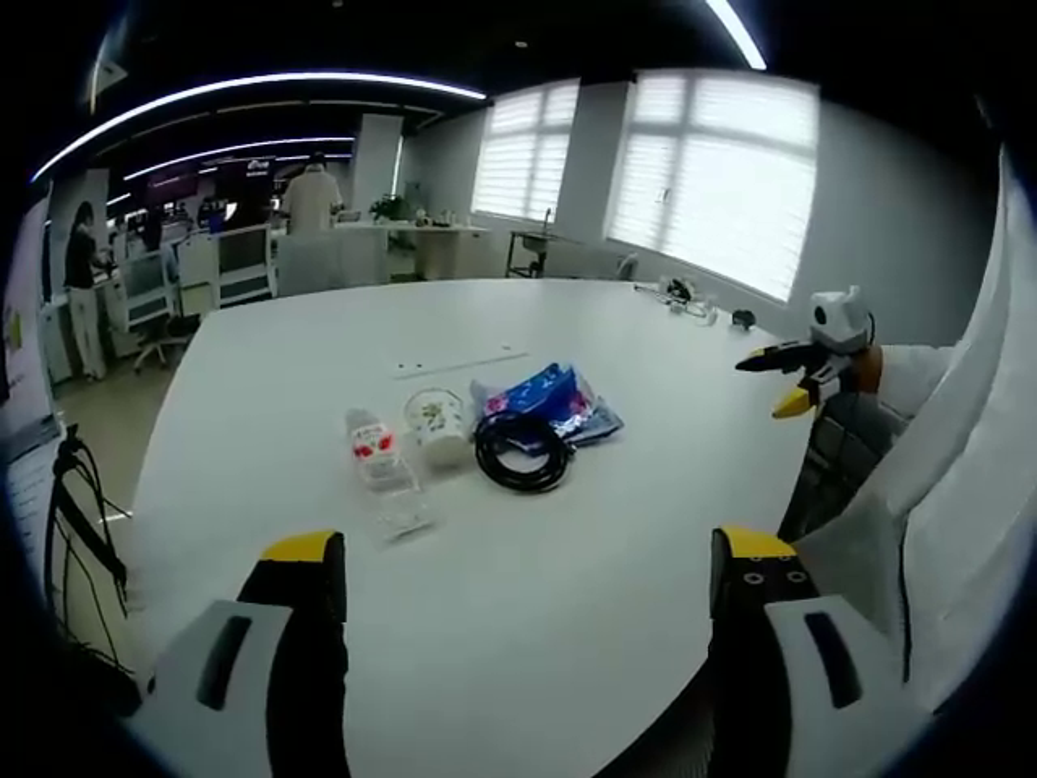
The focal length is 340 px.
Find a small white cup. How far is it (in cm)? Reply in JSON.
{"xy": [433, 412], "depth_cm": 38.7}
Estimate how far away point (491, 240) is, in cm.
357.0
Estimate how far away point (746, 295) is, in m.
2.013
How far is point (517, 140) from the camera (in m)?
3.459
